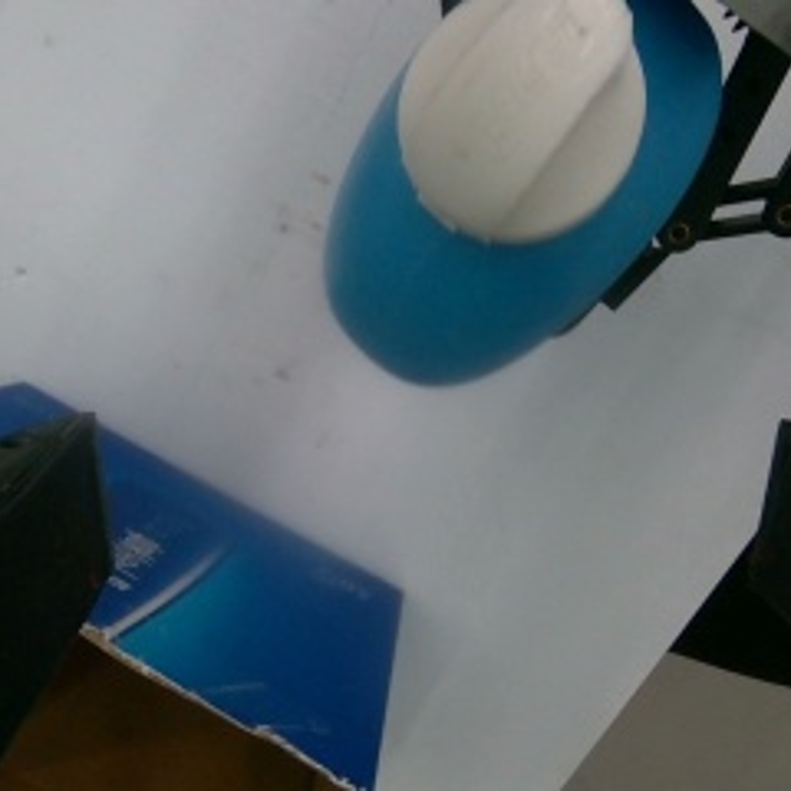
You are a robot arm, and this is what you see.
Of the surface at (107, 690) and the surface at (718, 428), the surface at (107, 690) is higher.
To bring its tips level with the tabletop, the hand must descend 26.7cm.
